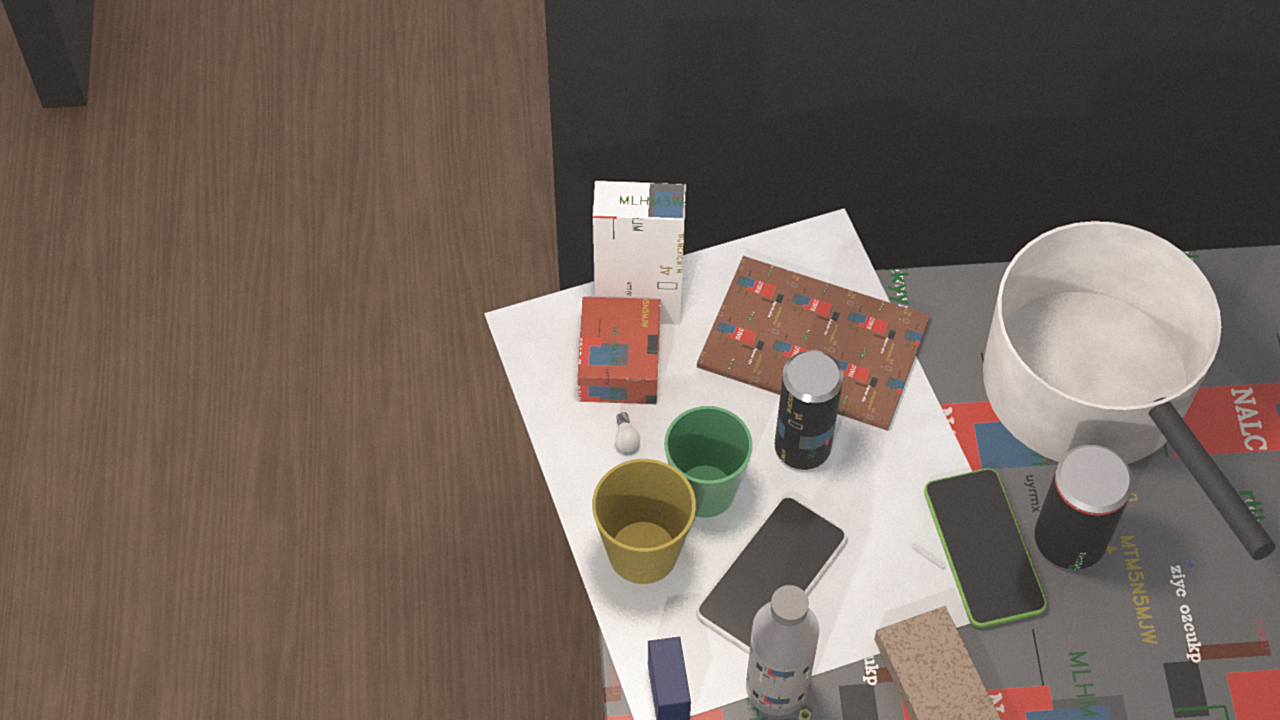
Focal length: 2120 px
the box seen at (619, 350) broader than 0.1m Answer: nope
